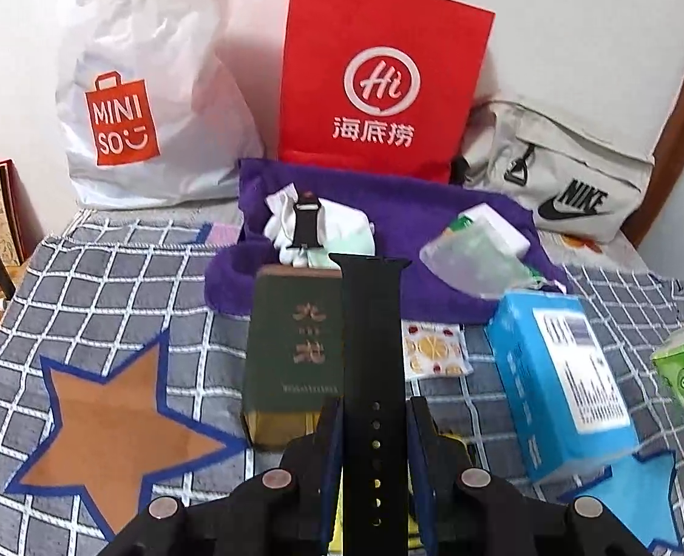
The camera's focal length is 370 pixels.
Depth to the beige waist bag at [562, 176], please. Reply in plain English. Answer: Close to 44.1 cm.
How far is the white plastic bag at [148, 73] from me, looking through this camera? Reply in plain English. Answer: Roughly 27.8 cm from the viewpoint.
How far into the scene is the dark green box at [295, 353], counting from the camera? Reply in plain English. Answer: The dark green box at [295, 353] sits about 22.2 cm away.
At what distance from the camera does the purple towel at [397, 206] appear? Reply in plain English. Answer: Looks like 46.3 cm.
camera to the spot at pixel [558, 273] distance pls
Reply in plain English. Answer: Approximately 36.5 cm.
